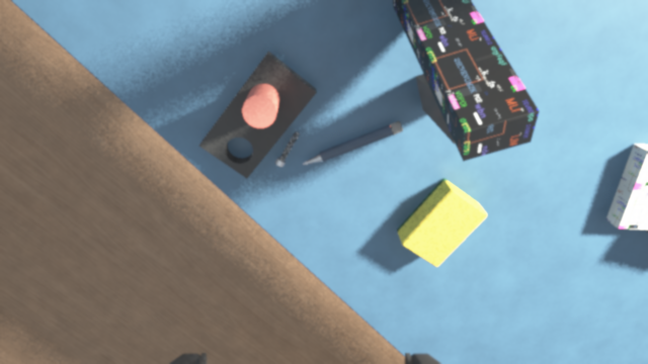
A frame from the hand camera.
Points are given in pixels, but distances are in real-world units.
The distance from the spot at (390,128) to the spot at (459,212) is 6 in.
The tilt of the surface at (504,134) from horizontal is 33 deg.
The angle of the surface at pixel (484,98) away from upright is 33 deg.
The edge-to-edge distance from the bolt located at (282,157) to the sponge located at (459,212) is 7 in.
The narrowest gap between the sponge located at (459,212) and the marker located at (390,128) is 4 in.
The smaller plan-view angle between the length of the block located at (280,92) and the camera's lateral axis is 51 deg.
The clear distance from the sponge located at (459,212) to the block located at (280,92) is 8 in.
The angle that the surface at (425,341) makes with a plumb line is 90 deg.
